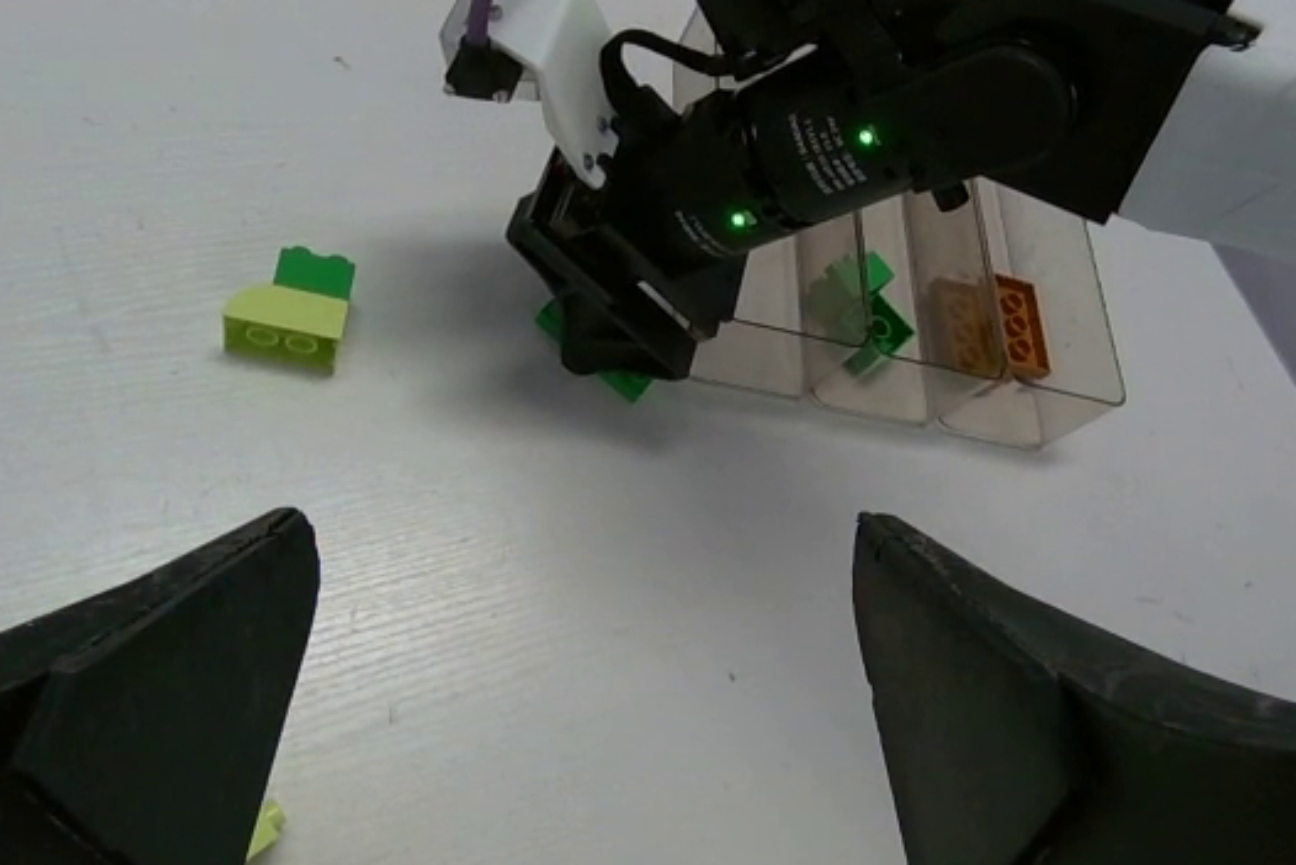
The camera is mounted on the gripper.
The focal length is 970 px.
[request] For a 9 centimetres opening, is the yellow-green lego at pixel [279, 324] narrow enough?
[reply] Yes
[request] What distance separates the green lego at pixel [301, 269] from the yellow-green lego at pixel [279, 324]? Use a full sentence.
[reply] The distance of the green lego at pixel [301, 269] from the yellow-green lego at pixel [279, 324] is about 2.8 centimetres.
